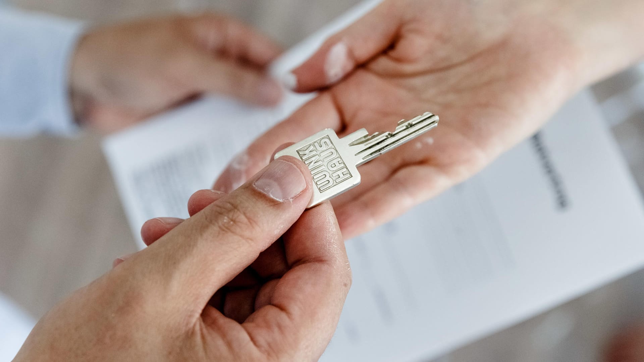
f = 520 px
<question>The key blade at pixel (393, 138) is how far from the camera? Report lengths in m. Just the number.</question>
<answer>0.167</answer>
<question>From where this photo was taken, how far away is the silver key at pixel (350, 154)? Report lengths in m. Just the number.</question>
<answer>0.161</answer>
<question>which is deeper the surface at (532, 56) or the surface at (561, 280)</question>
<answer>surface at (561, 280)</answer>
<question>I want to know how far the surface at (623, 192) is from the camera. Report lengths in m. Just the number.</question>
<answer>0.239</answer>
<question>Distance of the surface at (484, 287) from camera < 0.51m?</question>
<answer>yes</answer>
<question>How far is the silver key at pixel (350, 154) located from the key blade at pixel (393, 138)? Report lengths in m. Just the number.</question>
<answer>0.016</answer>
